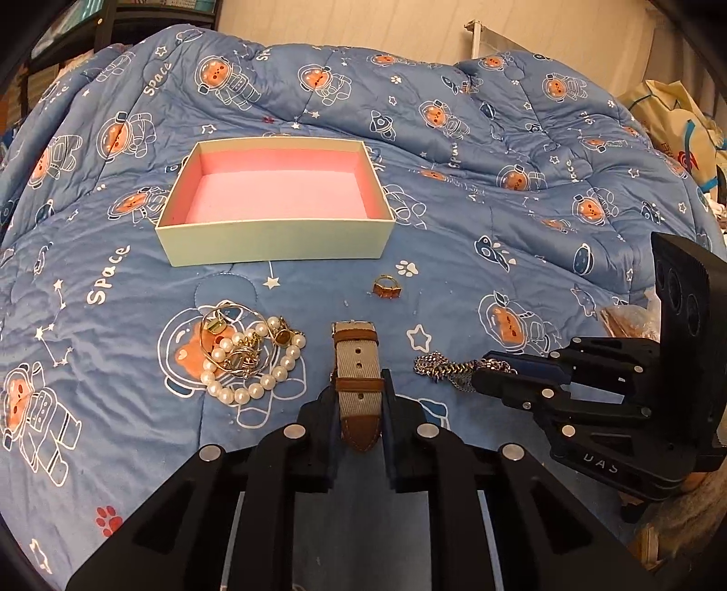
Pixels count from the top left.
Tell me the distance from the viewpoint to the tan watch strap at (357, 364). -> 0.104 m
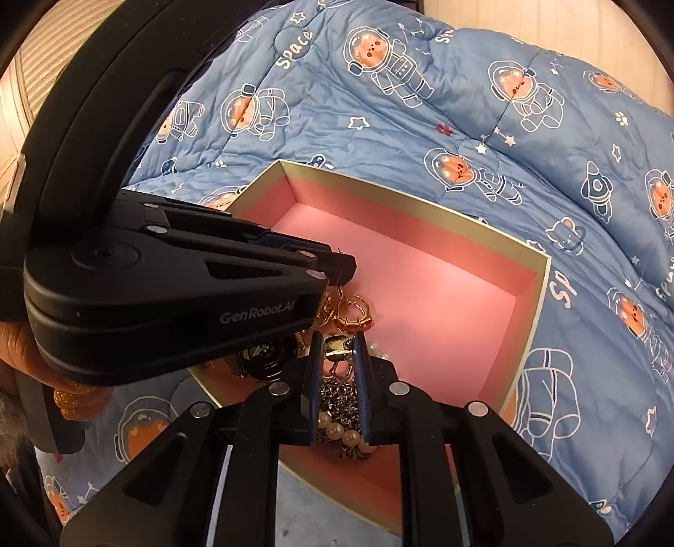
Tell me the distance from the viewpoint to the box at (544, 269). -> 0.102 m
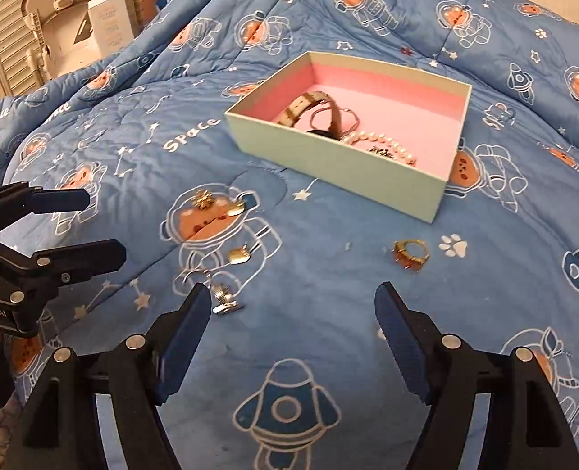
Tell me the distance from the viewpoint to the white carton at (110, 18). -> 0.471 m
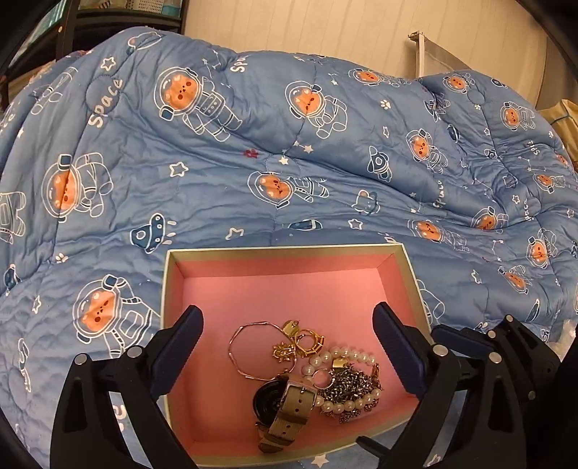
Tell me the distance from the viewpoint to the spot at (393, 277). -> 0.198 m
